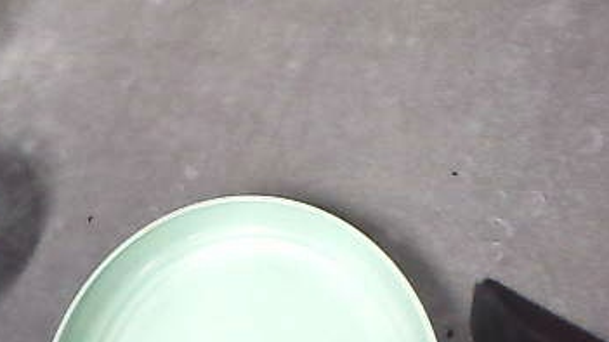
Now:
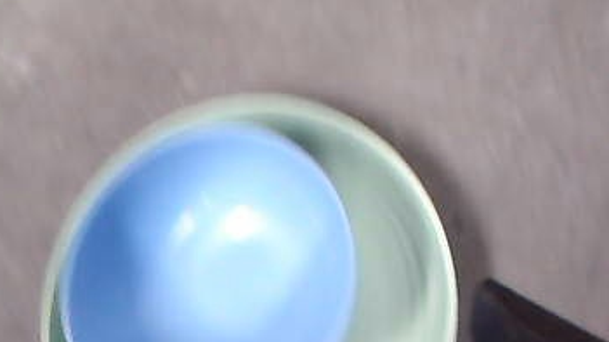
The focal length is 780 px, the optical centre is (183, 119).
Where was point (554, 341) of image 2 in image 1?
on the gripper
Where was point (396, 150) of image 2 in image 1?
[389, 252]
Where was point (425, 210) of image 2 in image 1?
[416, 318]
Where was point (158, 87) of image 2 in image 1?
[159, 175]
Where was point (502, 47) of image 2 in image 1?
[493, 155]
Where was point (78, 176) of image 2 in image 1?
[78, 260]
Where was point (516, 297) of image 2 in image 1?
on the gripper
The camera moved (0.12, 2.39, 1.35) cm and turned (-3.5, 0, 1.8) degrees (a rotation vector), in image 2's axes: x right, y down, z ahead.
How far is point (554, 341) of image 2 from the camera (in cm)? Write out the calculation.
Same point in image 1: it moves with the camera, so can't triangulate
Estimated depth ~ 9.9 cm
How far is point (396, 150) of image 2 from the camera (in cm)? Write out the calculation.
Same point in image 1: (389, 252)
Lens distortion: small
Without the rotation = (389, 252) rotated by (3.5, 0, -1.8) degrees = (391, 197)
Shift in y = 197 - 150 = 47 px
Pixels from centre = 197 - 119 = 78 px
Depth = (focal length * move down - pixels from centre * move ahead) / shift = (780 * 2.39 - 78 * 1.35) / 47 = (1864.2 - 105.3) / 47 = 1758.9 / 47 = 37.4 cm
